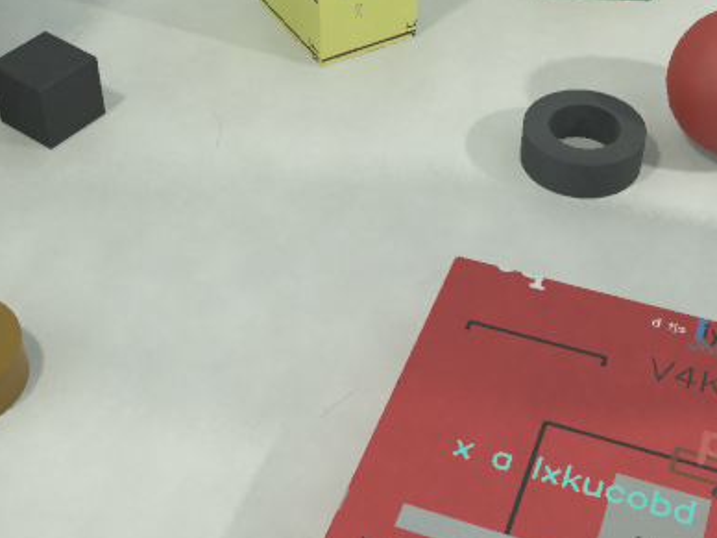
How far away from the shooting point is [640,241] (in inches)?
22.32

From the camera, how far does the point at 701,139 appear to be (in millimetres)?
587

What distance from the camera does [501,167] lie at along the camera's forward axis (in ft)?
1.975

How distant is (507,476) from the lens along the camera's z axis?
444 mm

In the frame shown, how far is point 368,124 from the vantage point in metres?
0.625

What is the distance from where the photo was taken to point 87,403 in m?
0.504
